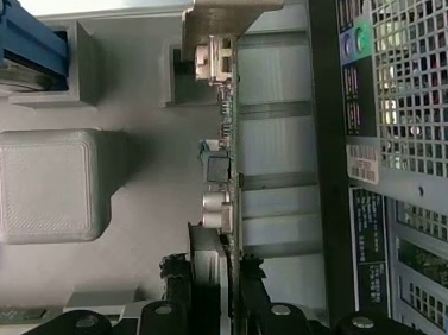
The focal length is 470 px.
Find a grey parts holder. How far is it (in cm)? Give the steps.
Position in the image: (36, 210)
Edge pixels: (56, 131), (59, 243)
Size in pixels = √((59 - 56)² + (243 - 131)²) = 112 px
Actual size ≈ 2.8 cm
Distance = focal length · actual size / size in pixels = 470 · 2.8 / 112 = 11.8 cm
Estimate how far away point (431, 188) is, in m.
0.168
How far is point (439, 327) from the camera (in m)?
0.206
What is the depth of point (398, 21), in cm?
18.3
